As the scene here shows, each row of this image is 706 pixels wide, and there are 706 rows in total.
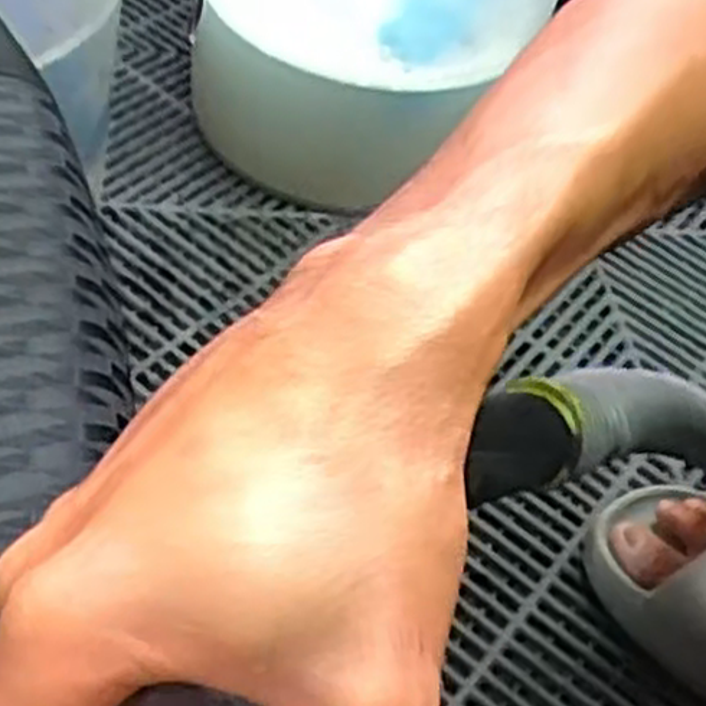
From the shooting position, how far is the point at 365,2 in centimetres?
85.7

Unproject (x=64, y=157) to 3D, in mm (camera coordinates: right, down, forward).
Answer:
(-108, -73, 404)

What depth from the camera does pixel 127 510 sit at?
213mm

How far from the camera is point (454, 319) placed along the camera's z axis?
0.23 m

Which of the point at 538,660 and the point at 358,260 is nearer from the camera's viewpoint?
the point at 358,260

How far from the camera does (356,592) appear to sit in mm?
208

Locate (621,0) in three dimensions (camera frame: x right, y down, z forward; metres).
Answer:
(0.084, -0.109, 0.332)

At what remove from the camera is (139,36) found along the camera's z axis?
0.95 m

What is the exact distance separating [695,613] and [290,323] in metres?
0.46

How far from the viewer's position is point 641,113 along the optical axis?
0.30 m

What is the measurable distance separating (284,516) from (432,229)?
0.250 ft

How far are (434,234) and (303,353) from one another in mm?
43

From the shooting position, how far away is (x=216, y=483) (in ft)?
0.69

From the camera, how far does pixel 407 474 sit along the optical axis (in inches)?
8.71

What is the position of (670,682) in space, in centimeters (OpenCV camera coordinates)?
(18.2, 18.8, 64.4)

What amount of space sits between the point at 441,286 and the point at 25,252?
0.18 m

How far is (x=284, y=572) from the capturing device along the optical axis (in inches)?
8.05

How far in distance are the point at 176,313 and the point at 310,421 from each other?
54.7 centimetres

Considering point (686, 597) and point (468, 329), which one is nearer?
point (468, 329)

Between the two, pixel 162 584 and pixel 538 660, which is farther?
pixel 538 660

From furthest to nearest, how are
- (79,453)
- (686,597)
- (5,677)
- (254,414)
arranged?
(686,597) > (79,453) > (254,414) > (5,677)

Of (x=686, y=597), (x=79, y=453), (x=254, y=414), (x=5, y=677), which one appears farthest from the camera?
(x=686, y=597)
